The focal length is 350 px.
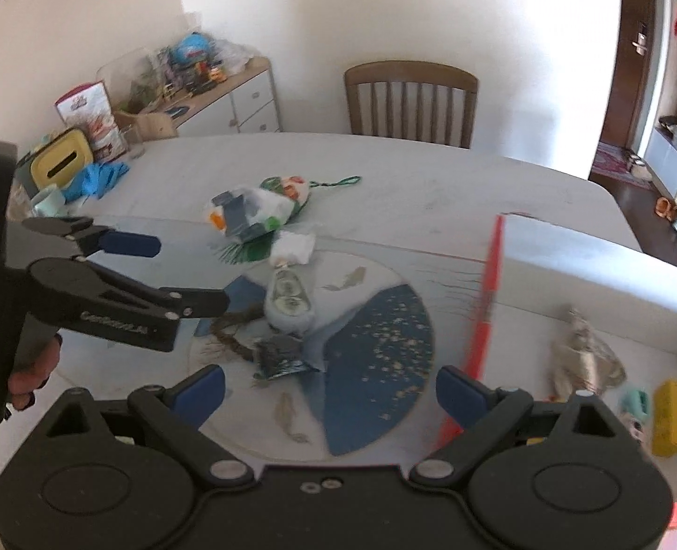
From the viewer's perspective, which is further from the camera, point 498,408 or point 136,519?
point 498,408

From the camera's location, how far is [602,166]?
1967 mm

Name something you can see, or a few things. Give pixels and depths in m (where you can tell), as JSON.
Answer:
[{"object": "red box", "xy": [486, 296]}, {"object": "blue-and-white round mat", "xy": [378, 367], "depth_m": 0.307}, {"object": "yellow block", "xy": [671, 418]}]

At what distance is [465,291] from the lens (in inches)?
14.11

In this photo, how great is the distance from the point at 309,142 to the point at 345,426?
531mm

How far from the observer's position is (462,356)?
0.30 m

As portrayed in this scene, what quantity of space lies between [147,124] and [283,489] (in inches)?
38.91

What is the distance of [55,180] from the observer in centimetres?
60.3

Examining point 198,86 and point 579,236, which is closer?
point 579,236

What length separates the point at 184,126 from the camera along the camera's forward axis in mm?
820

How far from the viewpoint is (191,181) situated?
0.59 meters

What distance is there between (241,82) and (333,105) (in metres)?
0.38

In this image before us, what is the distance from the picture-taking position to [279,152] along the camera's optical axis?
2.047 ft

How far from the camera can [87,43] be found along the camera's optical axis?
68.6cm

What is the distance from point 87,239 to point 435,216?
399mm

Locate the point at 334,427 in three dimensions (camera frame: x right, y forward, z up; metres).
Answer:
(-0.003, 0.270, -0.126)

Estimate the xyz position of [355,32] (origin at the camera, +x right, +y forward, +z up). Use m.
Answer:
(0.064, 1.011, 0.857)

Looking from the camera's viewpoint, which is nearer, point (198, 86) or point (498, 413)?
point (498, 413)
